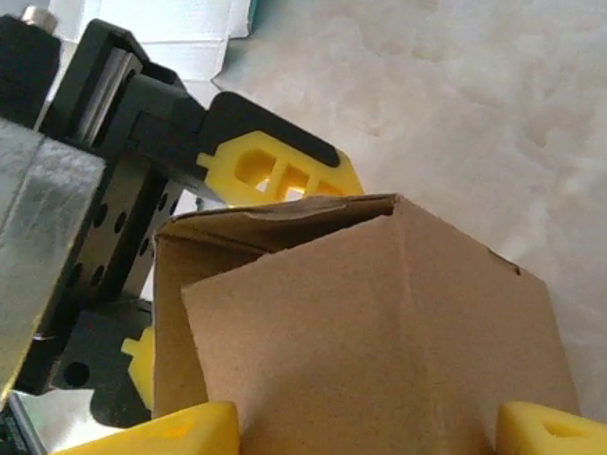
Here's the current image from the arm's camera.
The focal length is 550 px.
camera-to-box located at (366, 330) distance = 8.6cm
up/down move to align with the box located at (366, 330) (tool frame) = Up 2.0cm
